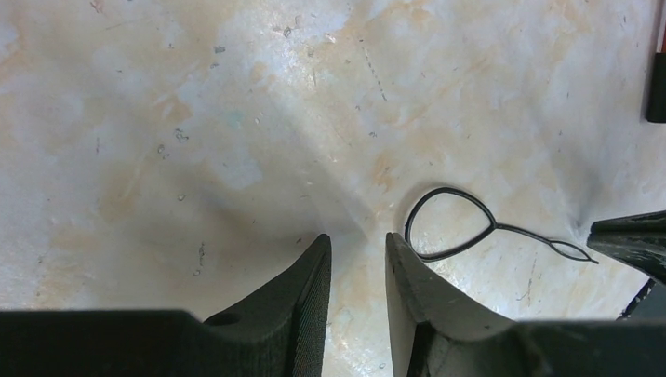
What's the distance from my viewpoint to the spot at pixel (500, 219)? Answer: I'd say 0.191 metres.
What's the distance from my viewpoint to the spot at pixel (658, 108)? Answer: I'd say 0.215 metres.
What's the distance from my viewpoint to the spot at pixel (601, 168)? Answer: I'd say 0.216 metres.
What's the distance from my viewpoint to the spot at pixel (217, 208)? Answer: I'd say 0.133 metres.
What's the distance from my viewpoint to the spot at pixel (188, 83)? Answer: I'd say 0.122 metres.
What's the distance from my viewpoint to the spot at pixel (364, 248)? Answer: I'd say 0.161 metres.
